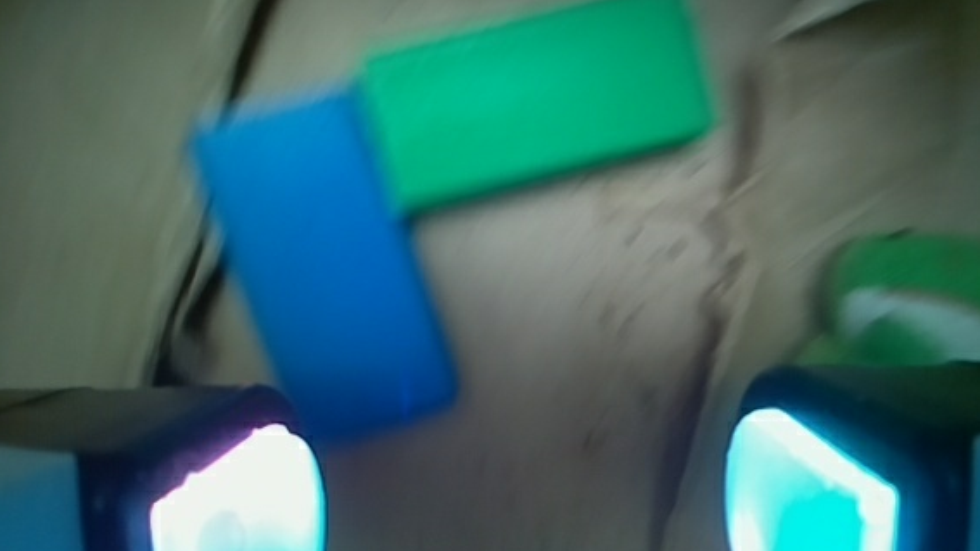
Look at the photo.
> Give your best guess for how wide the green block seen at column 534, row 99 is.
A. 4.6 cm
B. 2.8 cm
B.
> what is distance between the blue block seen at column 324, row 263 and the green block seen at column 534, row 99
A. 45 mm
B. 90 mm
A.
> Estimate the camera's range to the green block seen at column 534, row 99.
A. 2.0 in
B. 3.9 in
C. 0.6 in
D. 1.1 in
B.
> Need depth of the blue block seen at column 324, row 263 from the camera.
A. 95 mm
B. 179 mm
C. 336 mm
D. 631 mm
A.
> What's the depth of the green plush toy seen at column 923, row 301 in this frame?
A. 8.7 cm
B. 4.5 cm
A.
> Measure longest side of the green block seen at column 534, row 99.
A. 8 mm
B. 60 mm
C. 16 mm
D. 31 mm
B.
